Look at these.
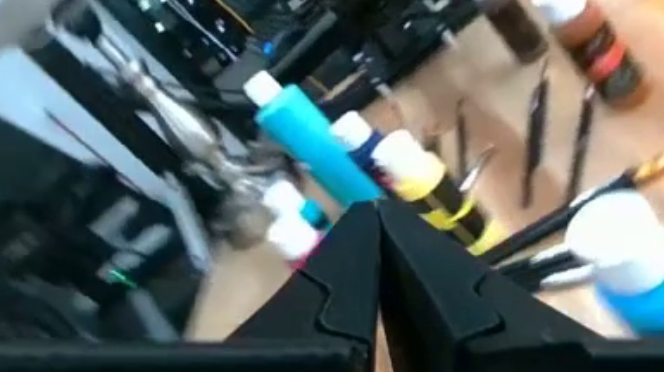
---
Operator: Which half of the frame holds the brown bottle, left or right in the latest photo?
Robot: Right.
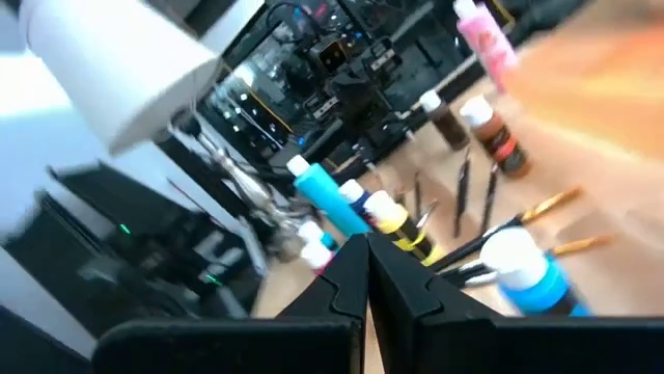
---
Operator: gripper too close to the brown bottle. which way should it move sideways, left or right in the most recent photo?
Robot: Left.
